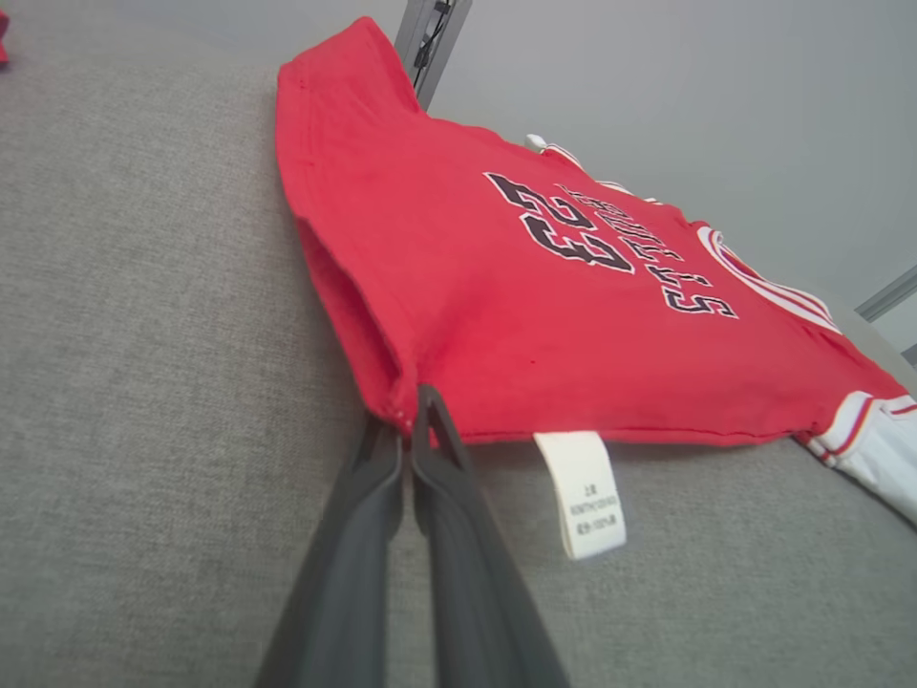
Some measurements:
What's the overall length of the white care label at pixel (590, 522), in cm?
3.0cm.
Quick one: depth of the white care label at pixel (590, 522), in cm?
11.5cm.
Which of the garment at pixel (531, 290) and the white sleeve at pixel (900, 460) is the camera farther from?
The white sleeve.
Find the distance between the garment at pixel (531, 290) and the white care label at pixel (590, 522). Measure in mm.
105mm.
